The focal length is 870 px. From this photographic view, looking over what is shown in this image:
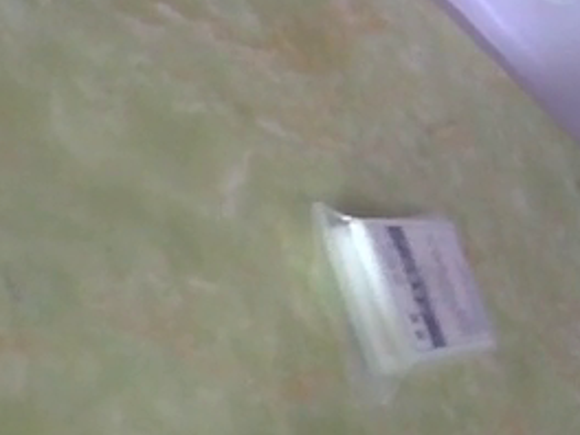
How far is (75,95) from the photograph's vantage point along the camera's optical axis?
31.4cm

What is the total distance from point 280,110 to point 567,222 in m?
0.303

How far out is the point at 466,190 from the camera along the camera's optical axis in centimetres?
53.2

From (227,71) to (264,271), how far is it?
96 millimetres

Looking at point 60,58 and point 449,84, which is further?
point 449,84

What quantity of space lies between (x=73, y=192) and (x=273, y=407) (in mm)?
114

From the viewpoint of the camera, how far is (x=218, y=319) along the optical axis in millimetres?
328

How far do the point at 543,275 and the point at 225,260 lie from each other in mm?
293

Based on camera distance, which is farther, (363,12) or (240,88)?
(363,12)

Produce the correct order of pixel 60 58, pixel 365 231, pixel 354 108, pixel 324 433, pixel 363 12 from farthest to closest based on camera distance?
1. pixel 363 12
2. pixel 354 108
3. pixel 365 231
4. pixel 324 433
5. pixel 60 58

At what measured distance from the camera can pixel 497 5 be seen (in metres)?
0.632

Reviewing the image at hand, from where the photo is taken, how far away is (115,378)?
0.281 meters

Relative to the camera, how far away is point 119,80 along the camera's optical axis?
33.5 centimetres

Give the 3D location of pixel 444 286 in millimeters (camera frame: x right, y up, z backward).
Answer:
(72, -33, -420)

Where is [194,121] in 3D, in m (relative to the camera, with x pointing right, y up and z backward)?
(-0.041, 0.040, -0.361)

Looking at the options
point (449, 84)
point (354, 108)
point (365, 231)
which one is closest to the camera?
point (365, 231)

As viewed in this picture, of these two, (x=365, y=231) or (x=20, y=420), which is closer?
(x=20, y=420)

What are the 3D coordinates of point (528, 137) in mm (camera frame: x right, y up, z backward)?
(168, 57, -638)

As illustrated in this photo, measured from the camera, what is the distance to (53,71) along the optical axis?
0.310 metres

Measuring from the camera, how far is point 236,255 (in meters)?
0.349

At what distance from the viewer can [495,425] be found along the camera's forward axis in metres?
0.455

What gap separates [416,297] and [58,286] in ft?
0.571

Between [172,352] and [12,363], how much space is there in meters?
0.066
